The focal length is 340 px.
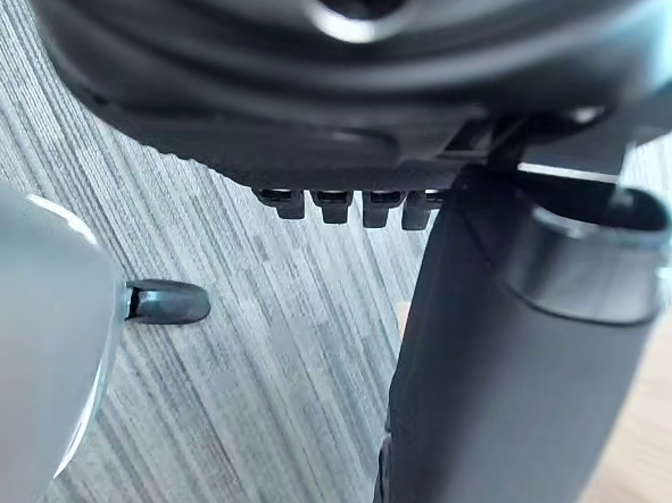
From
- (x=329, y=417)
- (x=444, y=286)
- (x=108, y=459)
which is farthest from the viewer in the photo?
(x=329, y=417)

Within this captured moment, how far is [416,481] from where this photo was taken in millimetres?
60

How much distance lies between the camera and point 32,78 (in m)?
0.515

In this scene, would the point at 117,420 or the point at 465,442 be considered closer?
the point at 465,442

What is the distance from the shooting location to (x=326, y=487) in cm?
67.3

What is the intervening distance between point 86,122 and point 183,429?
0.510 metres

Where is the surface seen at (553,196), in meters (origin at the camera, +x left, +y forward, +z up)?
(-0.029, 0.044, 0.007)

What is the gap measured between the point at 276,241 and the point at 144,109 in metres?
0.609

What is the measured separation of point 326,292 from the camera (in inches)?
27.19

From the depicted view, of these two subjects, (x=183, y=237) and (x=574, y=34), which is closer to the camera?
(x=574, y=34)

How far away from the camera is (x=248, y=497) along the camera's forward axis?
2.006 feet

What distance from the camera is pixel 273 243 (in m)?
0.652

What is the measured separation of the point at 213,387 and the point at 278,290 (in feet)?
0.660

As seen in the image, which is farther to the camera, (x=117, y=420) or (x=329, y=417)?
(x=329, y=417)

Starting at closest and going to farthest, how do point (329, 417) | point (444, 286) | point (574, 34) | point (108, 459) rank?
point (574, 34)
point (444, 286)
point (108, 459)
point (329, 417)

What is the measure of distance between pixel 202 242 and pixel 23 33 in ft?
1.255

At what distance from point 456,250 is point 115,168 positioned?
63.4 cm

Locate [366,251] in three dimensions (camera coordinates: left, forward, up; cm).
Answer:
(-6.6, 72.6, -0.1)

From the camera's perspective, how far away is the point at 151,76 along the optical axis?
0.046 metres

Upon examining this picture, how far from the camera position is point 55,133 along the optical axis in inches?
20.71

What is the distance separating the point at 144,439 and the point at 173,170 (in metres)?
0.439

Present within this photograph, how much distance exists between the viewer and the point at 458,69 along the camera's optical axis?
4.0 centimetres

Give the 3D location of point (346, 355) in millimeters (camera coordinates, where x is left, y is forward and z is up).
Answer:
(-21, 703, -220)
